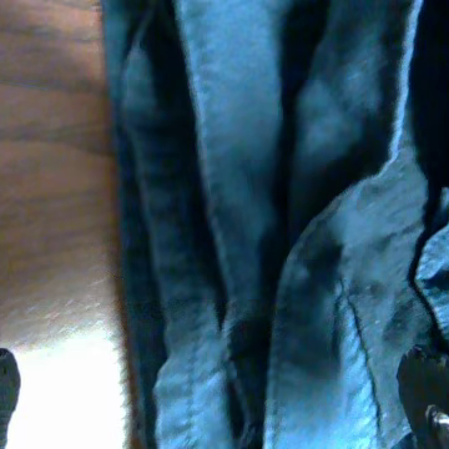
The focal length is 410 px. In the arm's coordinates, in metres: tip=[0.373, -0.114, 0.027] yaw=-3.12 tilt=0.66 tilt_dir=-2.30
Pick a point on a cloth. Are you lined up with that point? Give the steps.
Cloth: at (394, 255)
Spot straight below the gripper: (152, 332)
Error right in the picture: about 0.094 m
Error up in the picture: about 0.024 m
Picture right, in the arm's axes = (cos(yaw), sin(yaw)) = (cos(-3.12), sin(-3.12)) = (-1.000, -0.022)
Picture up, in the arm's axes = (-sin(yaw), cos(yaw)) = (0.022, -1.000)
Move = error right * picture right + error up * picture up = 0.094 * (-1.000, -0.022) + 0.024 * (0.022, -1.000) = (-0.093, -0.026) m
New position = tip + move = (0.373, -0.114) + (-0.093, -0.026) = (0.280, -0.140) m
Length of the move = sqrt((-0.093)^2 + (-0.026)^2) = 0.097 m
Lined up (within 0.02 m)? 0.097 >= 0.02, so no
